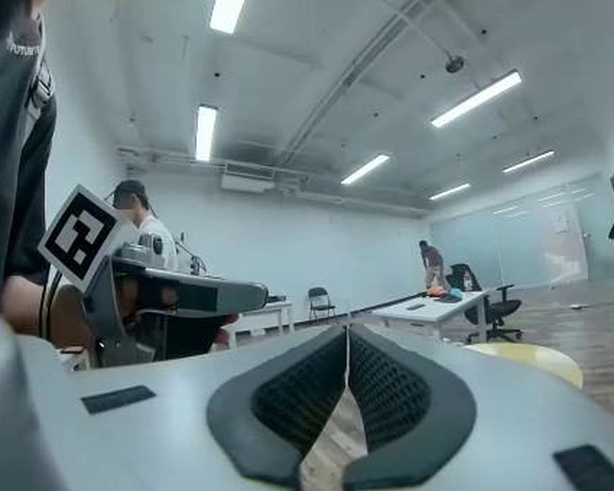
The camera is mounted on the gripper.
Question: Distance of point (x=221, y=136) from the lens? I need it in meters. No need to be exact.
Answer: Roughly 3.47 meters from the viewpoint.

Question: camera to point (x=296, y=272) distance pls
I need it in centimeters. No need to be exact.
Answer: 488 centimeters from the camera.

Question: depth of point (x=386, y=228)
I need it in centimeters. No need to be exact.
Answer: Approximately 613 centimeters.

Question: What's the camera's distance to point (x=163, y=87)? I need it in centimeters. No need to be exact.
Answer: 222 centimeters or so.

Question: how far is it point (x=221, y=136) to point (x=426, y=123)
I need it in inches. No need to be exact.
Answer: It's about 151 inches.

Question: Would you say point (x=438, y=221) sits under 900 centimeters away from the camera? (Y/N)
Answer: Y

